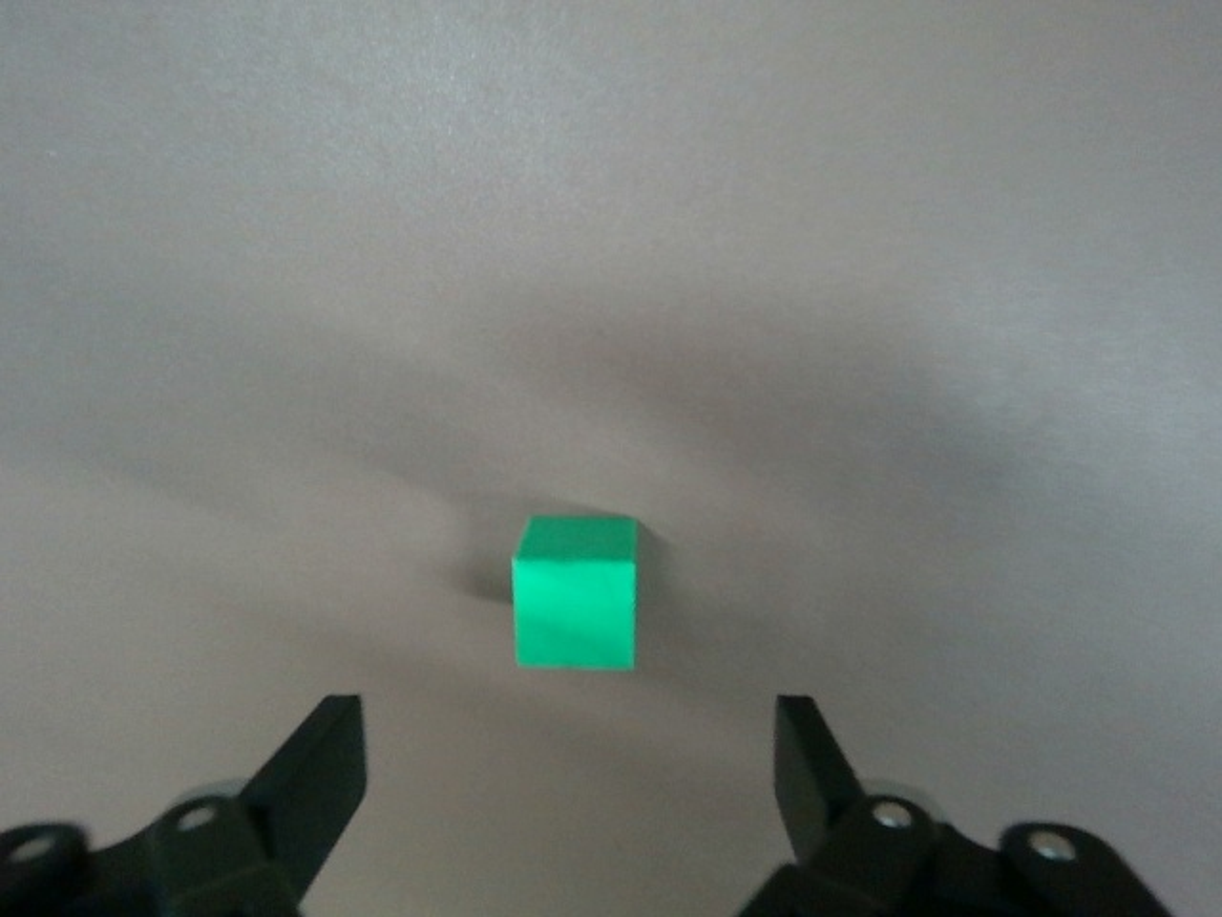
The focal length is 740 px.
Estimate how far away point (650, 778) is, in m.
0.273
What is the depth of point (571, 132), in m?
0.207
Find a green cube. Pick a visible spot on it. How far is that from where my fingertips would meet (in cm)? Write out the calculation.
Where the fingertips would meet: at (569, 746), depth: about 16.4 cm
Green cube: at (575, 562), depth: about 20.3 cm
Forward = object depth - fingertip depth = 20.3 - 16.4 = 3.9 cm
Right of the fingertips: about -0.1 cm
Down from the fingertips: about -3.6 cm
Total distance = sqrt(forward^2 + right^2 + down^2) = sqrt(3.9^2 + (-0.1)^2 + (-3.6)^2) = 5.3 cm
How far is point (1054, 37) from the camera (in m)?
0.196
